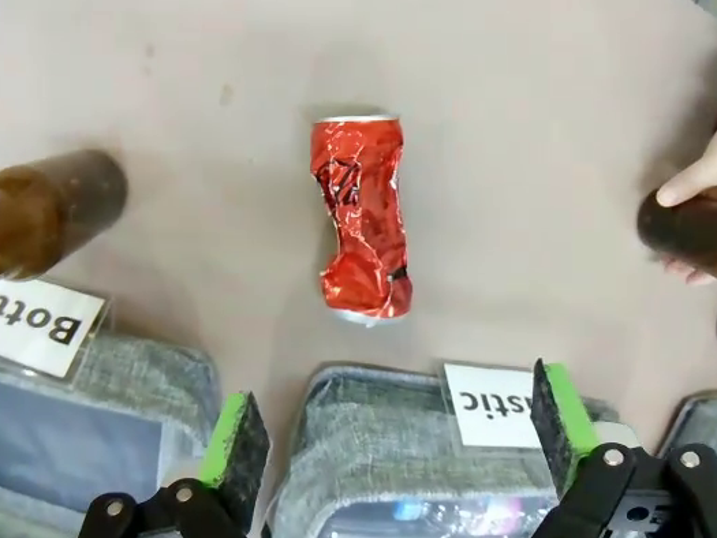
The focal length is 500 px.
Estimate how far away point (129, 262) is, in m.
0.300
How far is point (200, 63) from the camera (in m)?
0.275
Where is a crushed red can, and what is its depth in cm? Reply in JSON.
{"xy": [355, 149], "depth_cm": 26.0}
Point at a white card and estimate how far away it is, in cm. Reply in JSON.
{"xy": [492, 398], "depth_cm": 33.6}
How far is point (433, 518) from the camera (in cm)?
34.4
